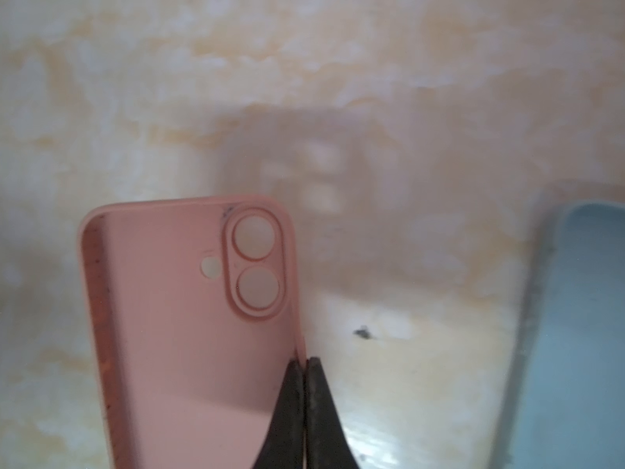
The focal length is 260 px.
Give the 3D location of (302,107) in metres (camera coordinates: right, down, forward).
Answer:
(-0.005, -0.063, 0.138)

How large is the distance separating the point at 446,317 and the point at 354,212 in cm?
6.5

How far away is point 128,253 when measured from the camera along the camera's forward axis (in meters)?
0.093

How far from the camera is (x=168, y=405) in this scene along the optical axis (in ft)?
0.325

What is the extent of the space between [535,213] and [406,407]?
0.106 meters

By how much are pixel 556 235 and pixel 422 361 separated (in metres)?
0.081

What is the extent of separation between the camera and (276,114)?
0.140 meters

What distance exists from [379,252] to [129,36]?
189mm

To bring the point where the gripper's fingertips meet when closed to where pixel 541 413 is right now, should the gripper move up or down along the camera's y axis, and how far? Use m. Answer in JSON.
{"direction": "down", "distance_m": 0.028}

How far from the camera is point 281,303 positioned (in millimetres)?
92

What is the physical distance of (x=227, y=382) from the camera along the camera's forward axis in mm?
97

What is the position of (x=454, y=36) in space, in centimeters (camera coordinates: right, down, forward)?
(7.0, -9.0, 12.7)

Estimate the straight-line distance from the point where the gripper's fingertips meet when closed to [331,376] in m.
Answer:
0.049

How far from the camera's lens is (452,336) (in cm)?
13.1

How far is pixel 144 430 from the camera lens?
0.101 m

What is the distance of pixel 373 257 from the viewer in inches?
5.32

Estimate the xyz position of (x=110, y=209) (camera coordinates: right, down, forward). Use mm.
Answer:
(-70, -8, 88)

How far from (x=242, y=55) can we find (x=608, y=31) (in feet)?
0.572

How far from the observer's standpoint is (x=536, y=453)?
12.5 centimetres

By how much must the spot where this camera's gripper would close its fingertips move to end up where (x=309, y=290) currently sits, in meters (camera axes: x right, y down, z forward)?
(0.000, -0.020, 0.043)

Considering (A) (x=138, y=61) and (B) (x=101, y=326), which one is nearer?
(B) (x=101, y=326)

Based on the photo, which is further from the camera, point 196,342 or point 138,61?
point 138,61

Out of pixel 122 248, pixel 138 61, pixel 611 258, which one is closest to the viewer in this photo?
pixel 122 248

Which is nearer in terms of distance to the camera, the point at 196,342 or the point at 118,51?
the point at 196,342

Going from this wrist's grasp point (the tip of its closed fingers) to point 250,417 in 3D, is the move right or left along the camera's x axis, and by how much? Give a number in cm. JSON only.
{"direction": "left", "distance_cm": 2.1}

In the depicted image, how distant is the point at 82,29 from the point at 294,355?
221 mm

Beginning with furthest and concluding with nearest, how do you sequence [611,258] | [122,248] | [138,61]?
[138,61] > [611,258] > [122,248]
